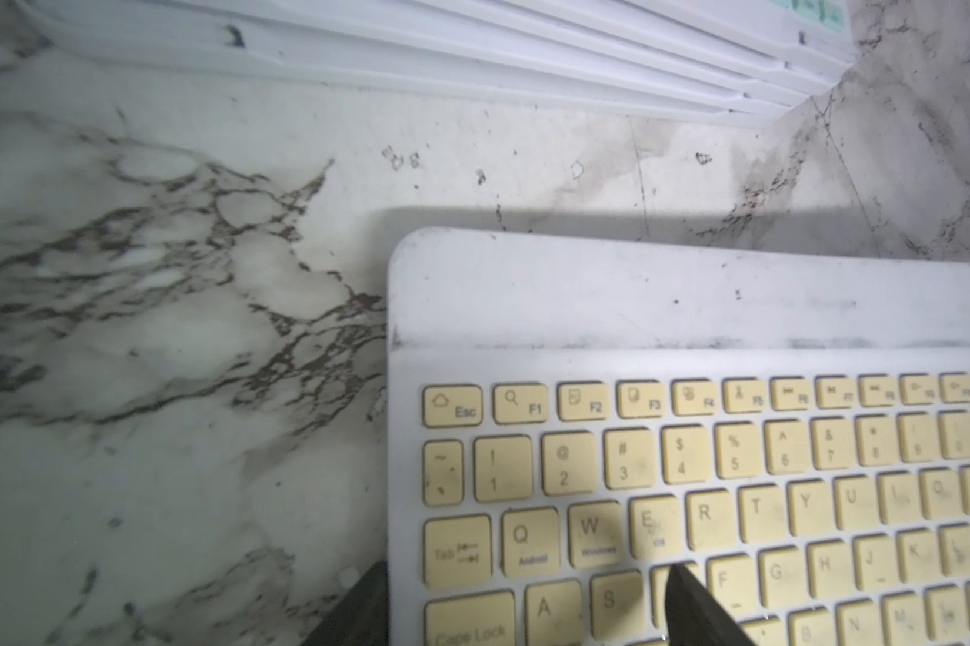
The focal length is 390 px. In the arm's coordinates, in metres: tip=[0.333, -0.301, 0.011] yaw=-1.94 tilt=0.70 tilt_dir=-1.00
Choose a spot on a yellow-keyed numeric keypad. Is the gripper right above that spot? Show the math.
Yellow-keyed numeric keypad: pixel (740, 488)
Going straight down, the gripper lands at: (519, 579)
Offset right in the picture: about 0.052 m
Offset up in the picture: about 0.020 m
Picture right, in the arm's axes = (cos(yaw), sin(yaw)) = (cos(-1.94), sin(-1.94)) = (-0.361, -0.933)
Picture up, in the arm's axes = (-sin(yaw), cos(yaw)) = (0.933, -0.361)
Move = offset right * picture right + offset up * picture up = 0.052 * (-0.361, -0.933) + 0.020 * (0.933, -0.361) = (0.000, -0.056) m
Goal = tip + move = (0.333, -0.301) + (0.000, -0.056) = (0.333, -0.357) m
Distance to move = sqrt(0.000^2 + (-0.056)^2) = 0.056 m
Lined up (within 0.02 m)? 0.056 >= 0.02, so no
